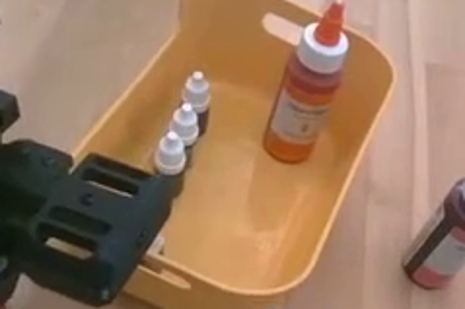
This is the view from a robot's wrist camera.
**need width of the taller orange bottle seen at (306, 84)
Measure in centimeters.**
around 3.2 cm

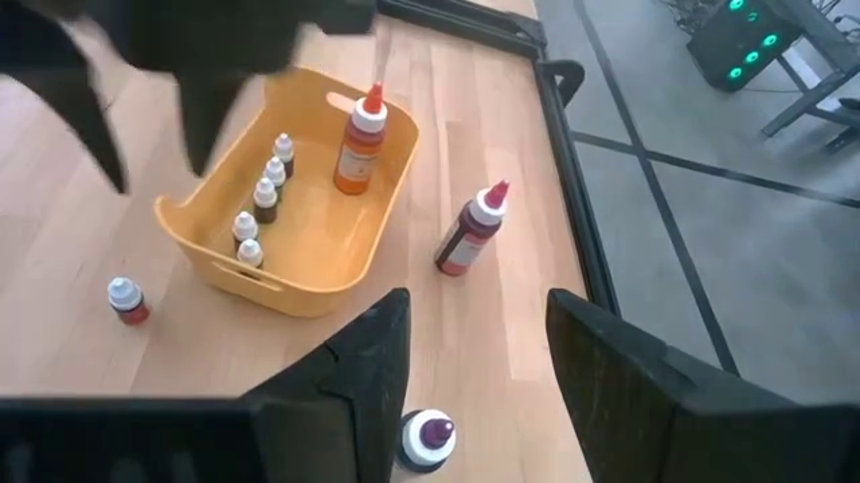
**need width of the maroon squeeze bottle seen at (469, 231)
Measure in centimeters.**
around 3.2 cm

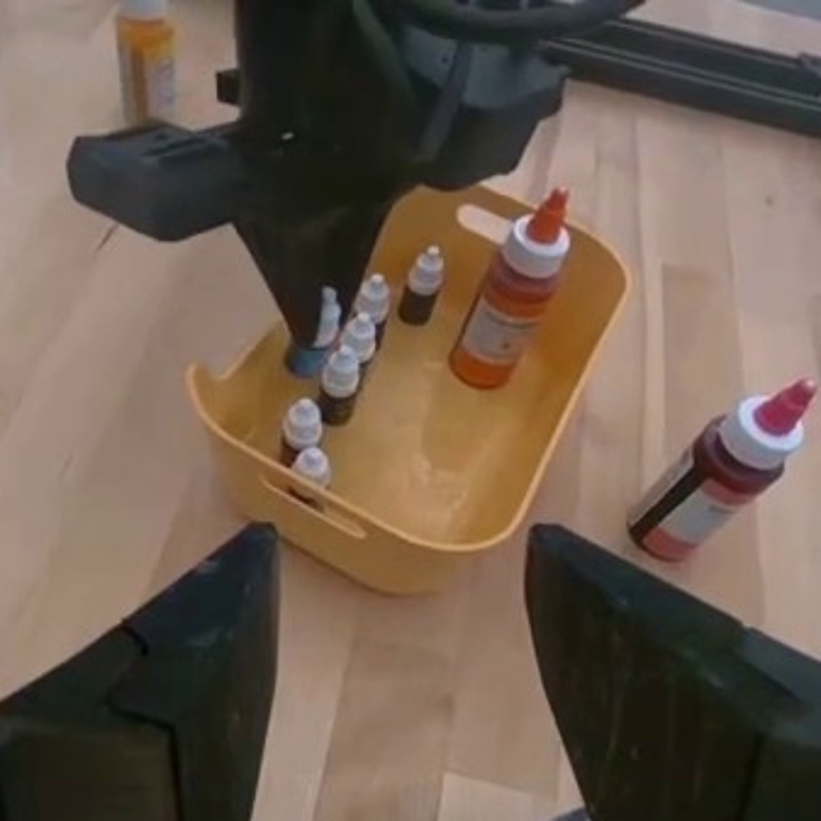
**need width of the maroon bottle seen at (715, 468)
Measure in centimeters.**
around 3.5 cm

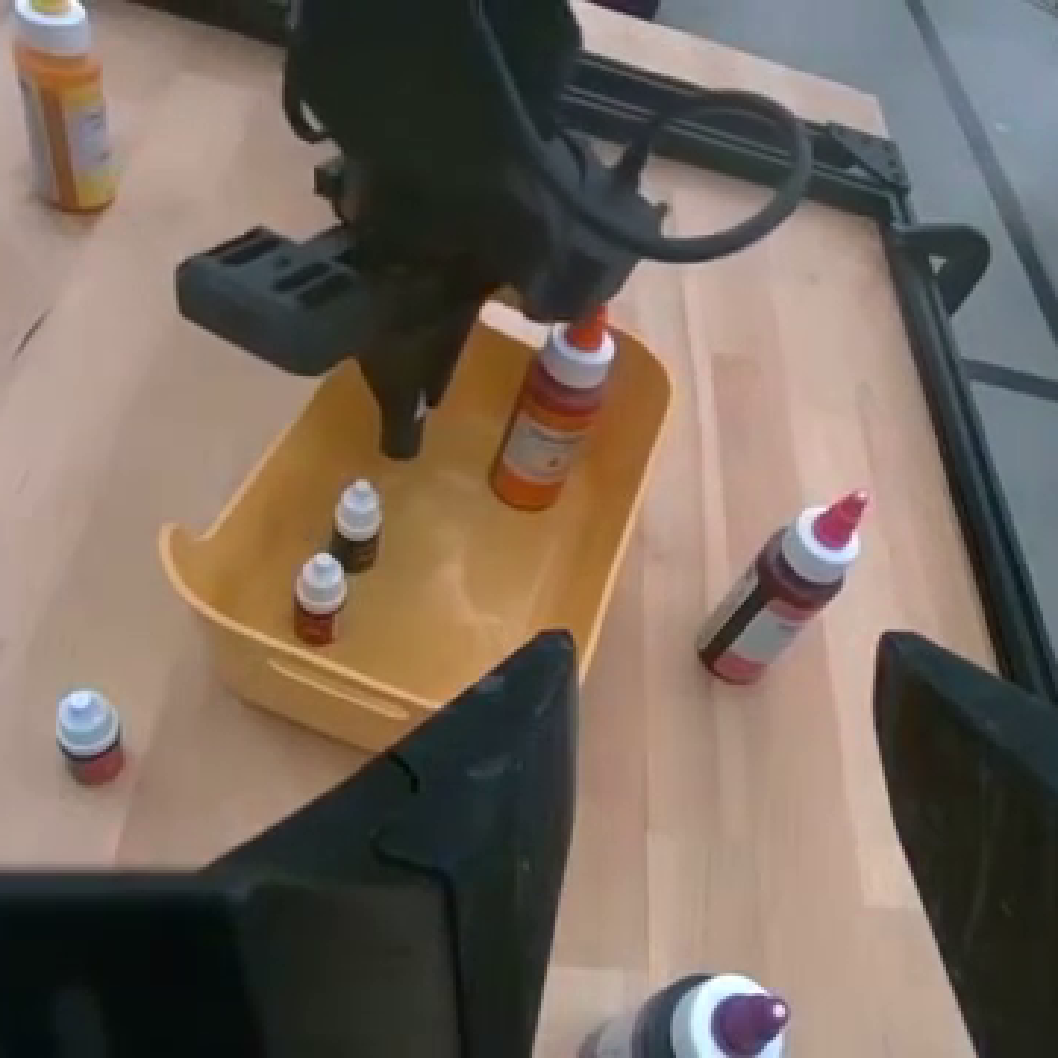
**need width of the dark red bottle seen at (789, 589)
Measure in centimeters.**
around 3.3 cm

